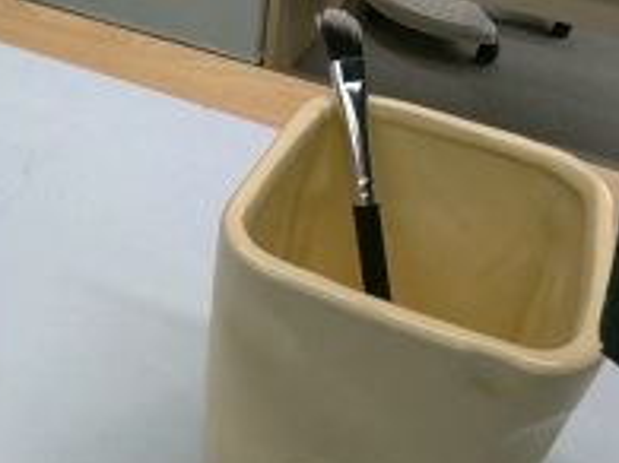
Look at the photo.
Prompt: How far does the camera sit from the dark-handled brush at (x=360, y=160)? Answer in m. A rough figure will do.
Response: About 0.19 metres from the camera.

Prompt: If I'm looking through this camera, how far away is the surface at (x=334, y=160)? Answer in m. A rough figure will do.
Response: Estimated at 0.21 metres.

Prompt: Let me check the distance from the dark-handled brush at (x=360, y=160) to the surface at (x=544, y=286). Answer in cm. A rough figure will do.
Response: 6 centimetres

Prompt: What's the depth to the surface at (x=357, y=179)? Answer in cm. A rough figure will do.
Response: Looks like 19 centimetres.

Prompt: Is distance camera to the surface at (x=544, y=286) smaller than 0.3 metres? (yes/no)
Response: Yes

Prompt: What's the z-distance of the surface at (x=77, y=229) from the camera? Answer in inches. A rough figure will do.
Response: About 12 inches.

